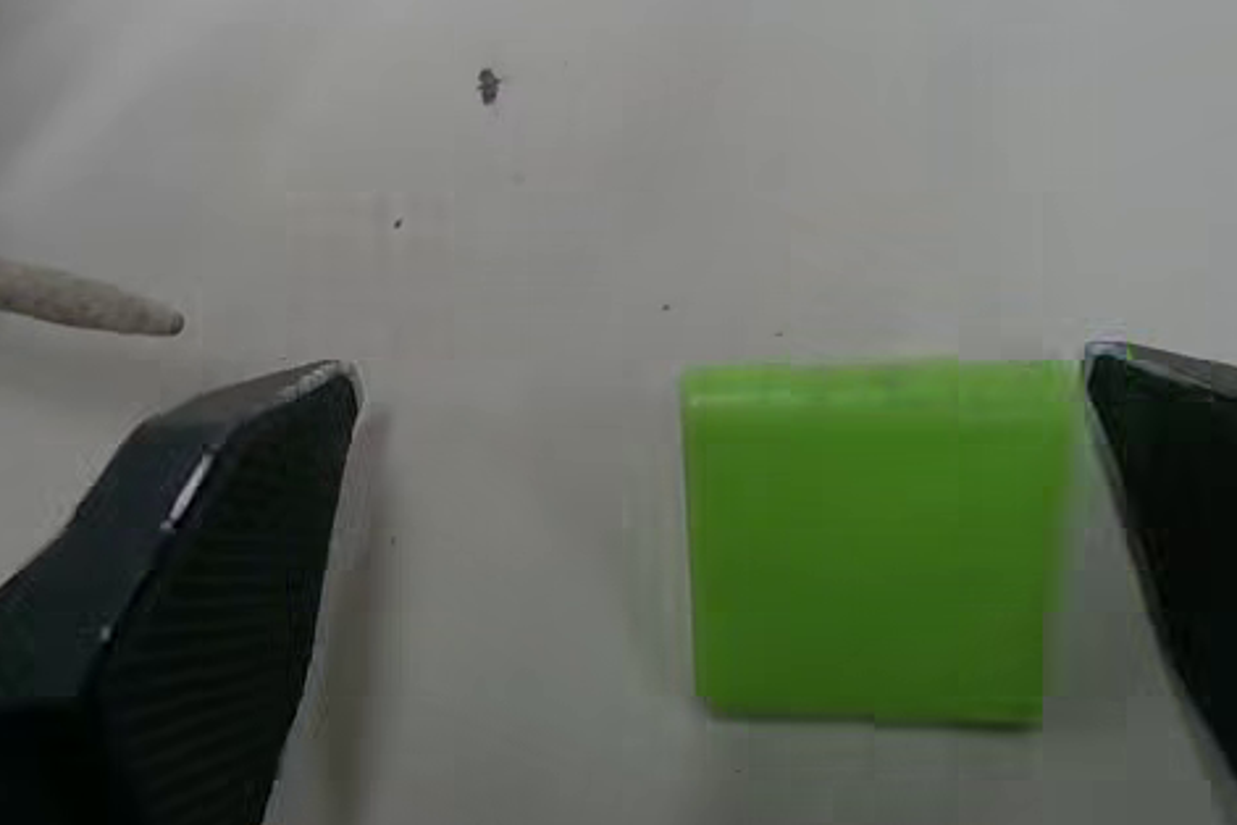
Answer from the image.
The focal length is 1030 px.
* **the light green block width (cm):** 2.9
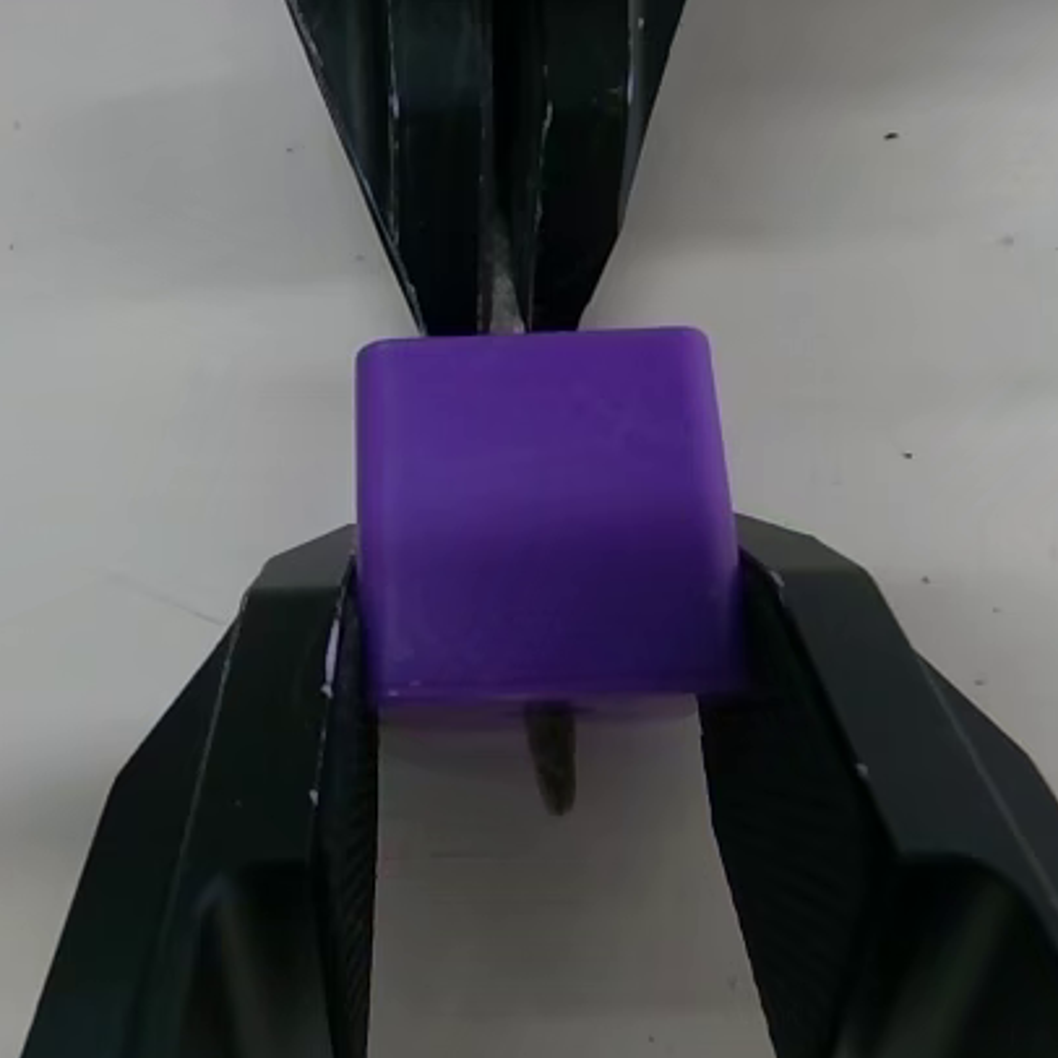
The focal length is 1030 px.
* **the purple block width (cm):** 2.8
